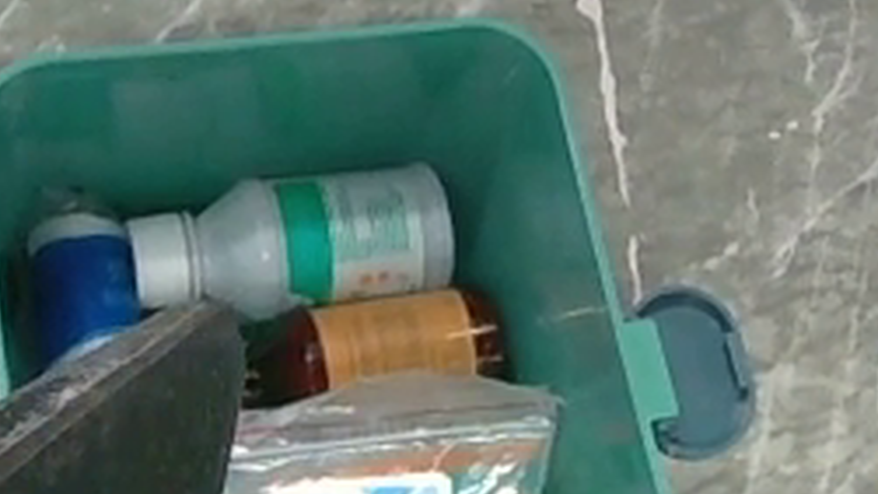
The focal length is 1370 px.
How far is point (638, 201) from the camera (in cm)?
52.7
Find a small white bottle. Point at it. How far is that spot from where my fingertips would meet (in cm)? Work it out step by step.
Where the fingertips would meet: at (622, 347), depth ≈ 14.9 cm
Small white bottle: at (292, 243), depth ≈ 42.8 cm
Ahead = object depth − fingertip depth = 42.8 − 14.9 = 27.9 cm
Right of the fingertips ≈ -10.1 cm
Down from the fingertips ≈ 0.3 cm
Distance = √(ahead² + right² + down²) = √(27.9² + (-10.1)² + 0.3²) = 29.7 cm
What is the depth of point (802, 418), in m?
0.516
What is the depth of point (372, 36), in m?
0.377
